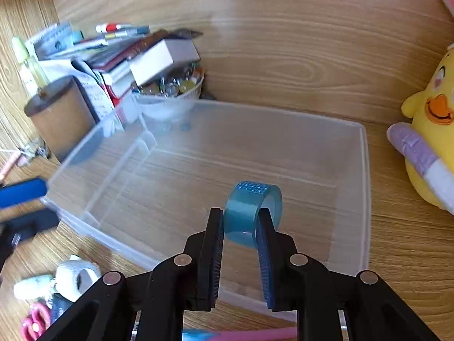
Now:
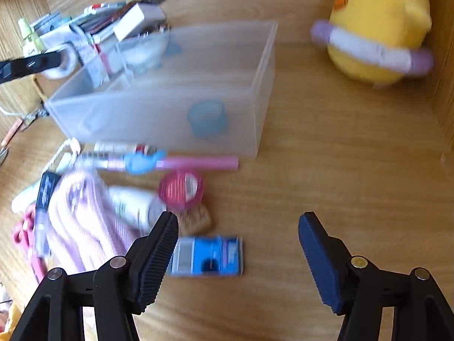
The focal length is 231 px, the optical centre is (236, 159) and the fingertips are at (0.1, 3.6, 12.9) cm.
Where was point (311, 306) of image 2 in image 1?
out of view
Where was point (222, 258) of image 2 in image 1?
out of view
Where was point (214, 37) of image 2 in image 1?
[270, 117]
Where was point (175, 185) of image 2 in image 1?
out of view
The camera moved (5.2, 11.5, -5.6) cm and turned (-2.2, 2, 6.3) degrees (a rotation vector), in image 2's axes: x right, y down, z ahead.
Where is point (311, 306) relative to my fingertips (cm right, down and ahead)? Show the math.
In image 1: out of view, so can't triangulate
Depth ≈ 11.7 cm
Right of the camera ≈ 4.7 cm
Down from the camera ≈ 9.1 cm
From the fingertips = (right, down, depth) − fingertips = (4.7, 9.1, 11.7) − (0.1, 3.6, 12.9) = (4.6, 5.5, -1.2) cm
Would the fingertips close on that exact spot? no
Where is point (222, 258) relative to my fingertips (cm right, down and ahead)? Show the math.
In image 1: out of view, so can't triangulate
Depth ≈ 14.2 cm
Right of the camera ≈ -0.9 cm
Down from the camera ≈ 6.5 cm
From the fingertips = (right, down, depth) − fingertips = (-0.9, 6.5, 14.2) − (0.1, 3.6, 12.9) = (-1.0, 2.9, 1.3) cm
Would the fingertips close on that exact spot? no
